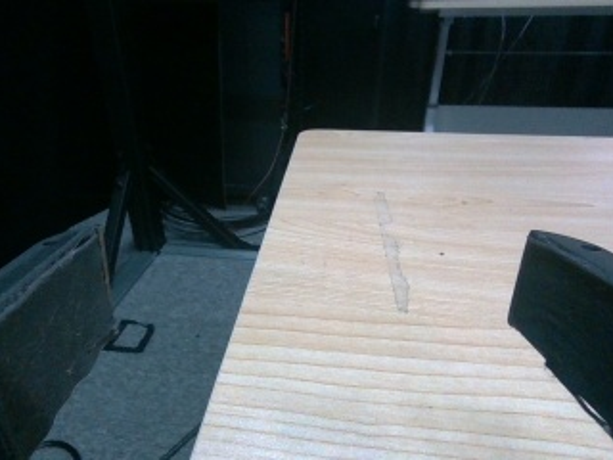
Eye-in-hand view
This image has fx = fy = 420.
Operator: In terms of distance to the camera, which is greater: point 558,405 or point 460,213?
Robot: point 460,213
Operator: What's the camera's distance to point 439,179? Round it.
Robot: about 38 centimeters
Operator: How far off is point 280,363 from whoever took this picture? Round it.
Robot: about 18 centimeters
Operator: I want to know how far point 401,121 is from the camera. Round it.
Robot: about 168 centimeters
